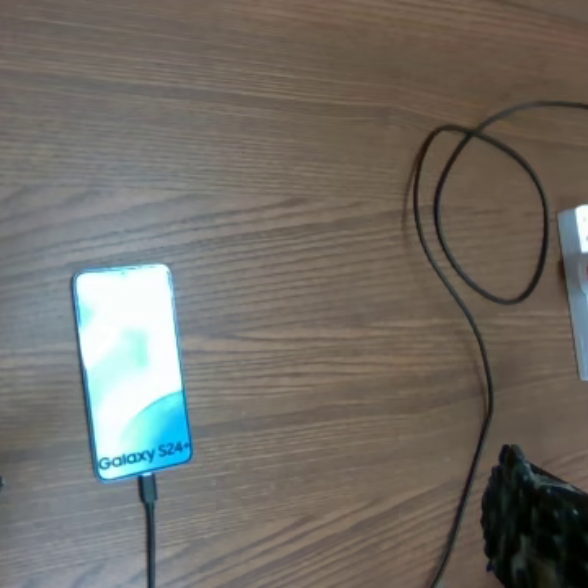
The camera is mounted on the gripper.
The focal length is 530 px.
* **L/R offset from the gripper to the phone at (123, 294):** left by 92 millimetres
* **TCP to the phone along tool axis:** 296 millimetres
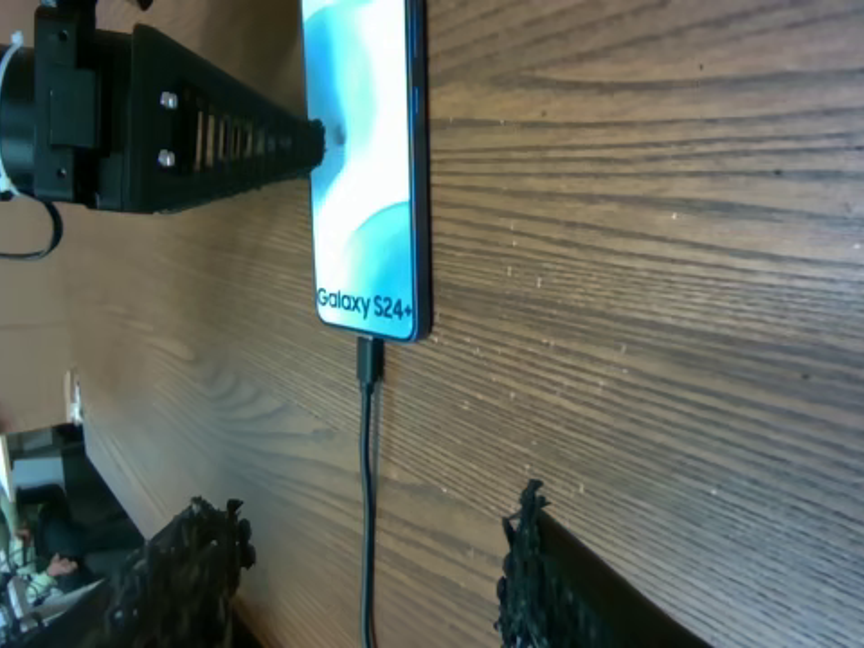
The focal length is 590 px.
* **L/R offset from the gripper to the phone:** left by 6 millimetres
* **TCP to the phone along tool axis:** 186 millimetres
